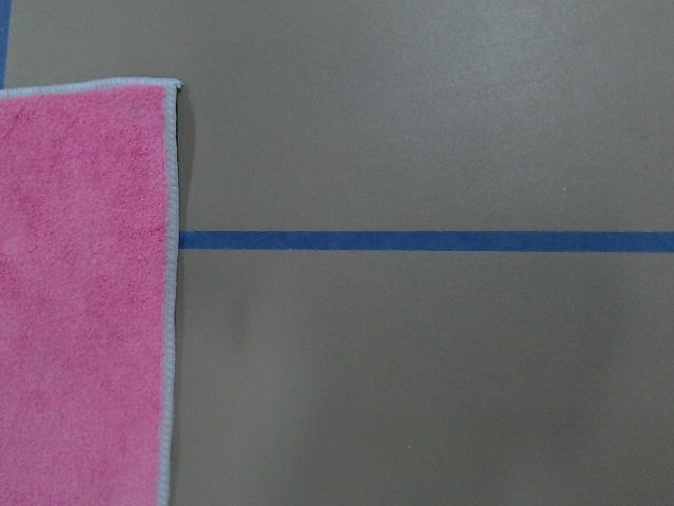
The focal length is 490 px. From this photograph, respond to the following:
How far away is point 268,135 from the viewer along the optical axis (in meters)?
0.266

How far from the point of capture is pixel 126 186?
273 millimetres

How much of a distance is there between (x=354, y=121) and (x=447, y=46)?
6.2cm

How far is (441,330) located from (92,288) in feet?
0.624

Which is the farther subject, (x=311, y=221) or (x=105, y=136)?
(x=105, y=136)

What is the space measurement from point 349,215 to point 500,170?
0.080 metres

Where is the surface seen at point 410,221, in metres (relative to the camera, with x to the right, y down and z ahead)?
(0.037, -0.015, 0.249)

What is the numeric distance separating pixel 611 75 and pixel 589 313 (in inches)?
4.69

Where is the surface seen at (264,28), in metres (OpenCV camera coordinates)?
(-0.041, -0.125, 0.273)

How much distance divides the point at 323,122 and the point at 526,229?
0.388 feet

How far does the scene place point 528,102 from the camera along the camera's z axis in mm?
247

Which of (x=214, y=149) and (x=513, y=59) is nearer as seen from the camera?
(x=513, y=59)

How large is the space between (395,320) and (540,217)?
0.088 metres

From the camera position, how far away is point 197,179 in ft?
0.885

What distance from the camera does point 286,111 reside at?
0.266 metres

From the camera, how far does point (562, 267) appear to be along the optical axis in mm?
236

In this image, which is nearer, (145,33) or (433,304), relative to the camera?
(433,304)

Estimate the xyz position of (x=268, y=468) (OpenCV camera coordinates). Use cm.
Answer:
(-3.5, 11.1, 24.7)

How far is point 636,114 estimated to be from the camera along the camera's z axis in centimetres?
23.8

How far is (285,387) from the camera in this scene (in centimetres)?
25.0

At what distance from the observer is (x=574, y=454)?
0.745 feet
